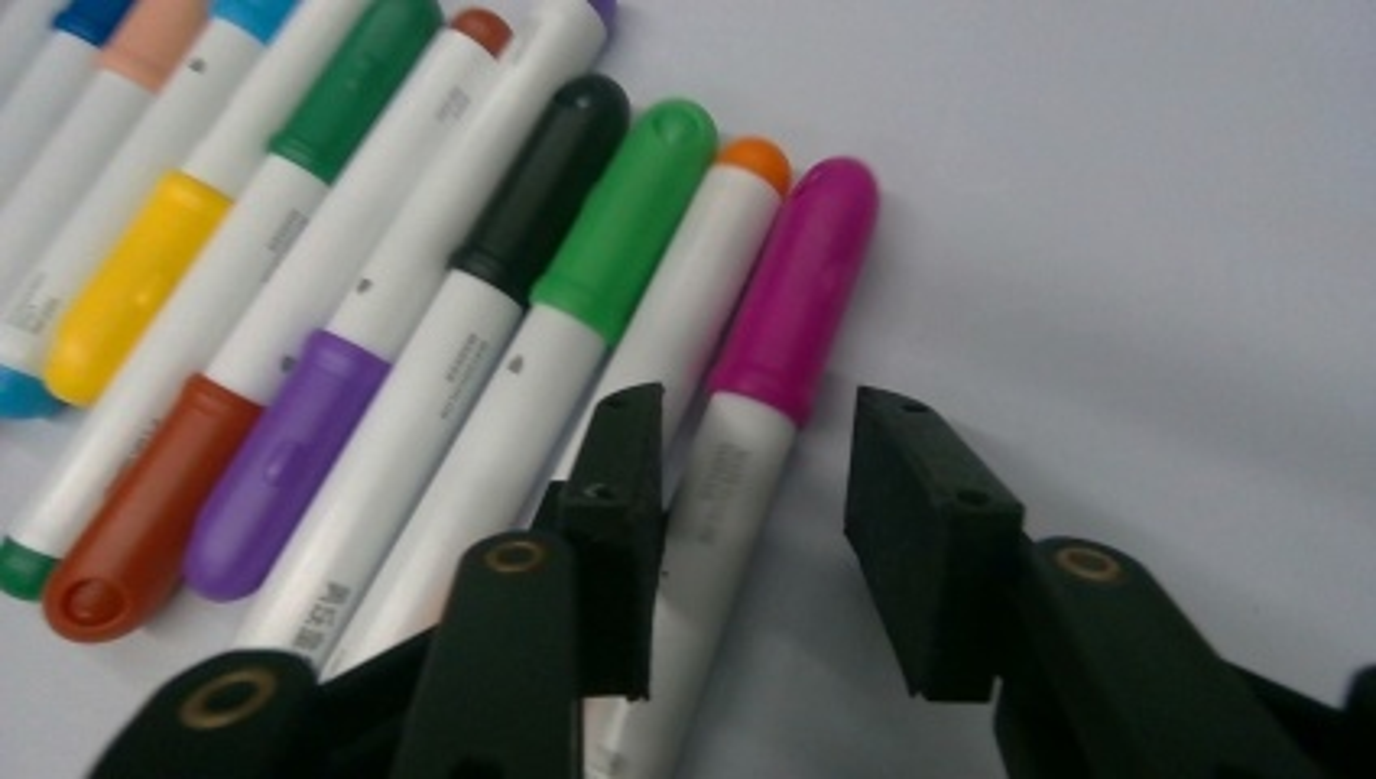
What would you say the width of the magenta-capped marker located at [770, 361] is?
Maybe 1.6 cm.

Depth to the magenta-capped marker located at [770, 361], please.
I'd say 11.1 cm.

